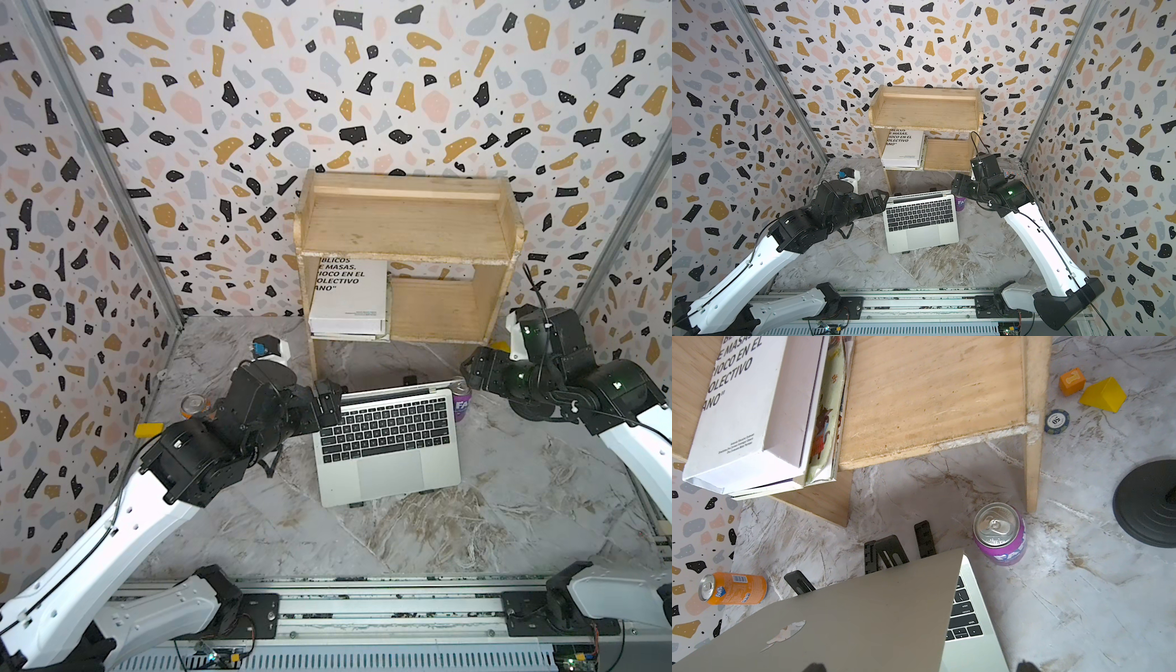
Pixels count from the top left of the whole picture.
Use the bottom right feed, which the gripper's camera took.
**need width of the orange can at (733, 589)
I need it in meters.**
about 0.066m

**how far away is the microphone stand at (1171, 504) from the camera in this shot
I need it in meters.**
about 0.302m

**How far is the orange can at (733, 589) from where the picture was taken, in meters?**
about 0.517m

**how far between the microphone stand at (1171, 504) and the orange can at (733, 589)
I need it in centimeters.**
about 77.1cm

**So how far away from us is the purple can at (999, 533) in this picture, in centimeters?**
about 28.5cm

